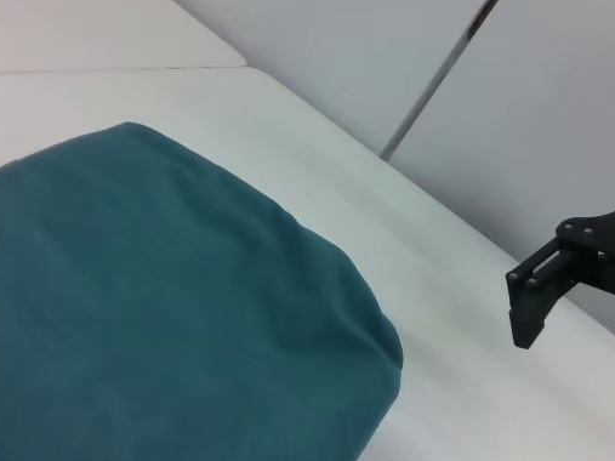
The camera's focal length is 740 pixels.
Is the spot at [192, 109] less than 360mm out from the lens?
no
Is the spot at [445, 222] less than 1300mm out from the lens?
yes
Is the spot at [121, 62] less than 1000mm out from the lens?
yes
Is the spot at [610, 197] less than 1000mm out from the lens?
yes
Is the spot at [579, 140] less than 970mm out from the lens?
yes
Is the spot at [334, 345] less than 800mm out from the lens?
yes
